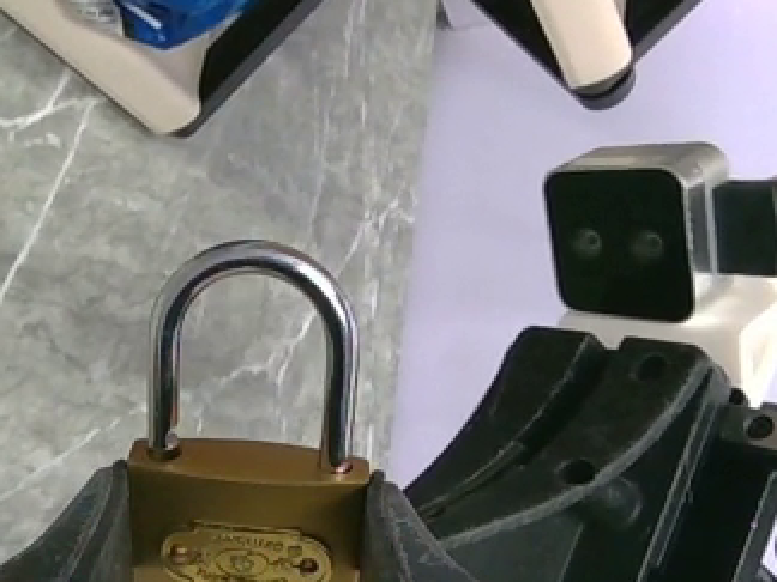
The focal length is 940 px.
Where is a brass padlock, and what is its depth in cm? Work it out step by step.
Position in the image: (245, 528)
Opposite edges: (135, 444), (348, 444)
Size in pixels = 348 - 135 = 213 px
Actual size: about 3.3 cm
Depth = focal length * actual size / size in pixels = 940 * 3.3 / 213 = 14.6 cm
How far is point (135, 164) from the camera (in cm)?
46.5
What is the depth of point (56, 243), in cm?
41.9
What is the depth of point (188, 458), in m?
0.144
